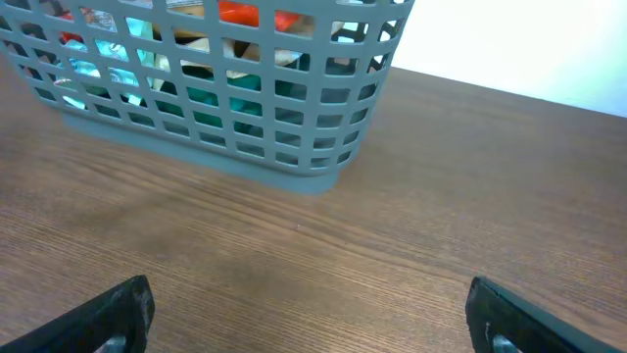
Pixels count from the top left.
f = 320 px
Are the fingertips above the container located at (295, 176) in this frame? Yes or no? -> no
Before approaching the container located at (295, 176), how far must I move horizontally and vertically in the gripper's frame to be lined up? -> 0.015 m left and 0.053 m down
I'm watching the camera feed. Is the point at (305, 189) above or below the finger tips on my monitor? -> above
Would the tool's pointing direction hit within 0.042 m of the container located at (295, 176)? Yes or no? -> no
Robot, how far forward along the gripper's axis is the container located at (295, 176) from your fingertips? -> about 0.197 m
